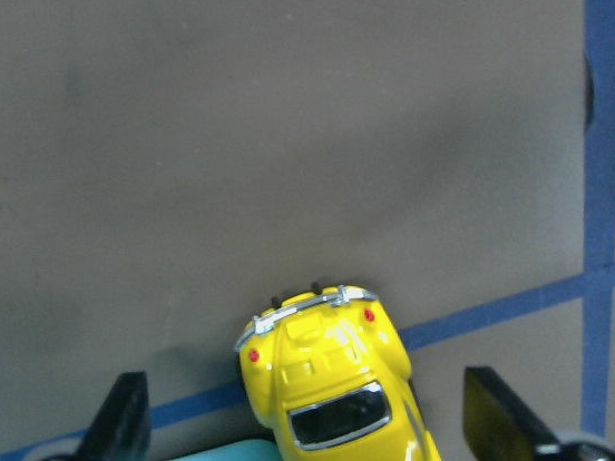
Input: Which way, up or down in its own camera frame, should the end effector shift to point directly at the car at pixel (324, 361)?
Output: up
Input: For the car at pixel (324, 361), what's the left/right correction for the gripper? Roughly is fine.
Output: 4mm right
